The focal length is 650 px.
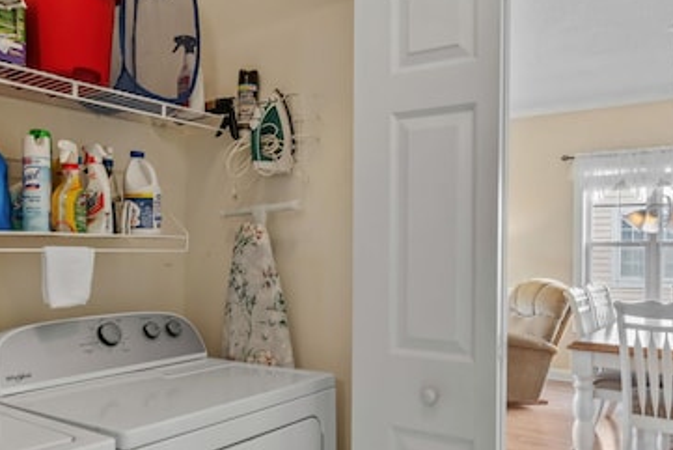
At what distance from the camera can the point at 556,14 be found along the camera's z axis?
3.98 meters

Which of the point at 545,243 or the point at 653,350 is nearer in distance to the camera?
the point at 653,350

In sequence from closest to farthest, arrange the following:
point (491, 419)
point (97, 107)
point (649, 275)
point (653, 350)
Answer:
point (491, 419) → point (97, 107) → point (653, 350) → point (649, 275)

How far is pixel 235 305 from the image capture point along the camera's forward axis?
1.98 metres

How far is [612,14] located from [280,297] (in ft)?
10.1

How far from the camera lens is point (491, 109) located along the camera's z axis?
1547 millimetres

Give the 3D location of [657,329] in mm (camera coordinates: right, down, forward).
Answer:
(1626, 538, 3376)

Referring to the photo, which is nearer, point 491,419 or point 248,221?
point 491,419

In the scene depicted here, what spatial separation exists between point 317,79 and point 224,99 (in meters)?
0.33

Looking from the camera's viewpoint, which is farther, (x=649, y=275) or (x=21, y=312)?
(x=649, y=275)

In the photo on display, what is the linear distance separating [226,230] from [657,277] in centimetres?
534

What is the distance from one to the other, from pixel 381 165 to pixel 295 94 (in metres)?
0.45

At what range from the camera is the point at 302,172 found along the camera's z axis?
1967mm

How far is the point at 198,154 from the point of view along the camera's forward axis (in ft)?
7.27

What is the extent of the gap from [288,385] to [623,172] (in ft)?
18.1

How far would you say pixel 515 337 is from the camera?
5.36 m

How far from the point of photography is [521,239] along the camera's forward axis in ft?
22.5

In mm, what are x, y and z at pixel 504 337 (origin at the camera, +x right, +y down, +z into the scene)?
(398, 269, 1556)

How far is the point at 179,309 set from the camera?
7.31ft

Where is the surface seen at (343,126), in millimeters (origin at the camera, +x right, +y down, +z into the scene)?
(18, -283, 1896)

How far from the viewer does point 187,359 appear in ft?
6.29

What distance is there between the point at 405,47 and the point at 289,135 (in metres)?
0.46

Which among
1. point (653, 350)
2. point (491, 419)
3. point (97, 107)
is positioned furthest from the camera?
point (653, 350)
